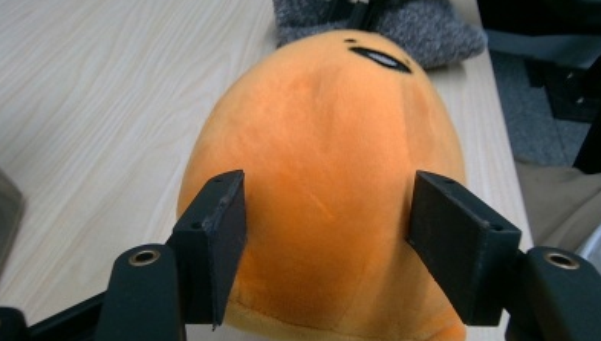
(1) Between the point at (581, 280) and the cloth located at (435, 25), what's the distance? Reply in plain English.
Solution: About 261 millimeters apart.
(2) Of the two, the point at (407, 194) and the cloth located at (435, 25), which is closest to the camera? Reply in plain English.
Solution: The point at (407, 194) is in front.
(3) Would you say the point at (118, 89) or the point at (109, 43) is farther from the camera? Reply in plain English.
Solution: The point at (109, 43) is deeper.
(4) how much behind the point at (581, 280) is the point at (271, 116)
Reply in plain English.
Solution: Approximately 51 millimeters.
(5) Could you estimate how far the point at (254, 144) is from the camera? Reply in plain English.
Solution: 108 millimeters, roughly.
